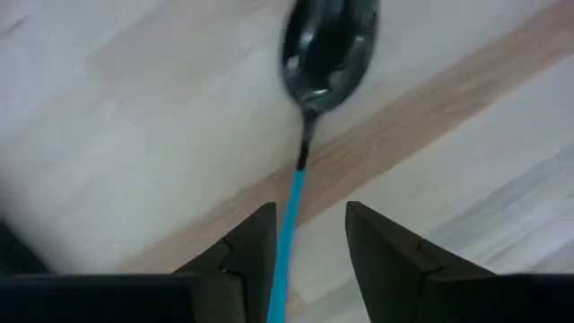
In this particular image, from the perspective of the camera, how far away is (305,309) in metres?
0.17

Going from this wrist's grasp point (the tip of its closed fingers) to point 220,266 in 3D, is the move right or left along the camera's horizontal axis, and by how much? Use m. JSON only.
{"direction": "left", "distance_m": 0.024}

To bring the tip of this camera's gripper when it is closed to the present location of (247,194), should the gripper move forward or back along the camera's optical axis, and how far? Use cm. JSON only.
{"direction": "forward", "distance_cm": 4.7}

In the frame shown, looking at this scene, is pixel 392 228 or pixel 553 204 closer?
pixel 392 228

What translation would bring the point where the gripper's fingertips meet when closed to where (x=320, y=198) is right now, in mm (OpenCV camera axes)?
(7, 0, 48)

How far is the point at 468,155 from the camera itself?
0.16 m

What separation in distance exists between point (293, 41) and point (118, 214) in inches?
5.03

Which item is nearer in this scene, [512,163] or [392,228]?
[392,228]

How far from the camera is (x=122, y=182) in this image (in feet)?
0.50

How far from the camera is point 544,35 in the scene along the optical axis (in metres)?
0.14

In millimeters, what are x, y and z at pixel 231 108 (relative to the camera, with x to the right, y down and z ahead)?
(-29, -28, 147)

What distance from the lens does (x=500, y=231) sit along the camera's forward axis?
165mm

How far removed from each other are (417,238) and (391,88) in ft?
0.31

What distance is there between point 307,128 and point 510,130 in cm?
11.0

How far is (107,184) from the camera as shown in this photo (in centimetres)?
15.3

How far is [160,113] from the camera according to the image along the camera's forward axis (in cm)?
14.6

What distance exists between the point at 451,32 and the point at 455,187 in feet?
0.26

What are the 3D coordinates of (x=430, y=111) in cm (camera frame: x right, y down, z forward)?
(7.4, -2.7, 15.0)

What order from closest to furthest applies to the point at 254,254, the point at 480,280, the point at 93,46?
the point at 480,280 → the point at 254,254 → the point at 93,46

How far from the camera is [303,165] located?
15.1 centimetres

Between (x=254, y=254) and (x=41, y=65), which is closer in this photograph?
(x=254, y=254)

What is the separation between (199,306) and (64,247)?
169mm

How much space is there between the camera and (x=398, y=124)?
151 millimetres

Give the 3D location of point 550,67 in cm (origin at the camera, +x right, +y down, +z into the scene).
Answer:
(13.4, -5.0, 14.8)

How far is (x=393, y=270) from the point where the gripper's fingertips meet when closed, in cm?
4.3

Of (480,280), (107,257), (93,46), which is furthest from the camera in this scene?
(107,257)

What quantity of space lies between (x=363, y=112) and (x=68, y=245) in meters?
0.17
